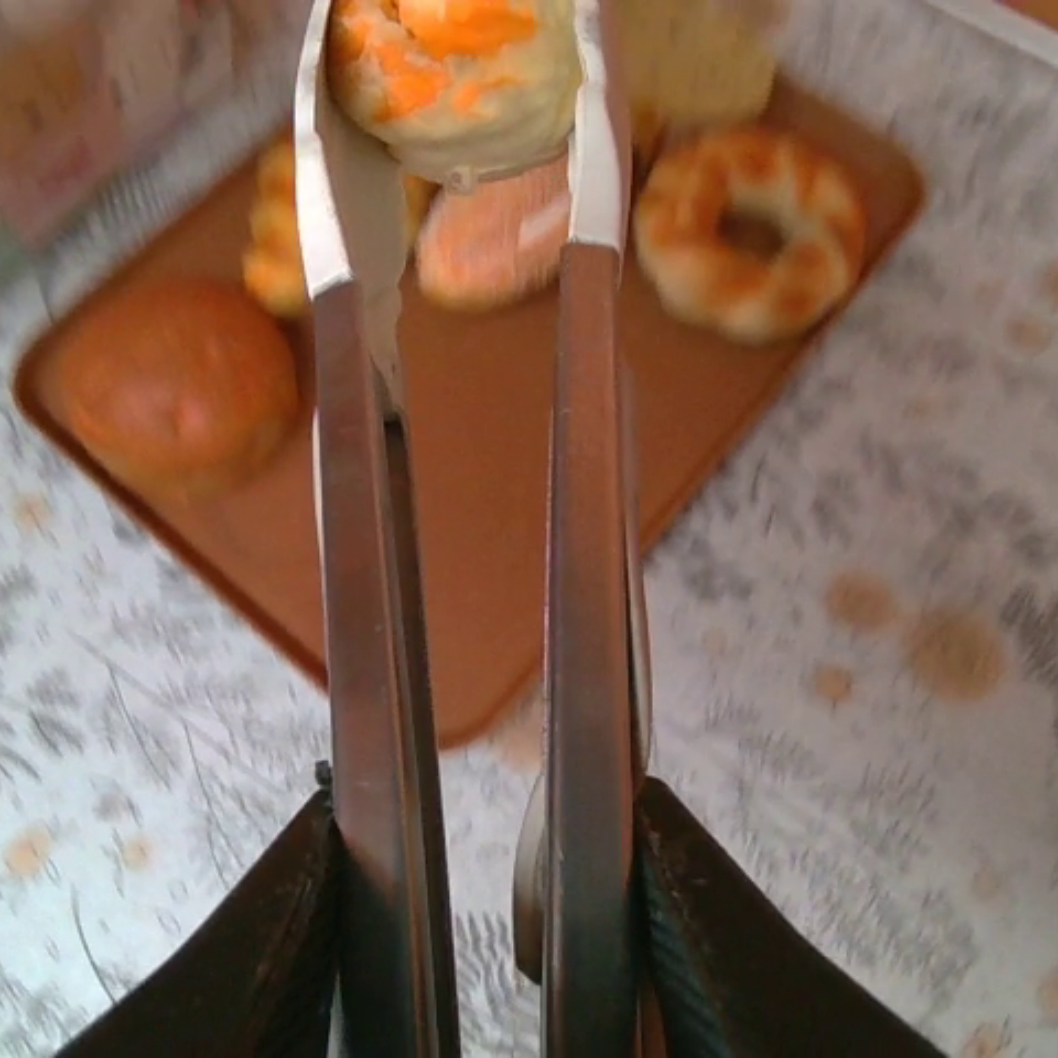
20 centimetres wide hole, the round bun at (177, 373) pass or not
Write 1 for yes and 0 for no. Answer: 1
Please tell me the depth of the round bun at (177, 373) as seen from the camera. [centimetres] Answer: 33.2 centimetres
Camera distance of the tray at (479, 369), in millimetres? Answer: 385 millimetres
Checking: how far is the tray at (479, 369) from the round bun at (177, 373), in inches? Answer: 5.1 inches
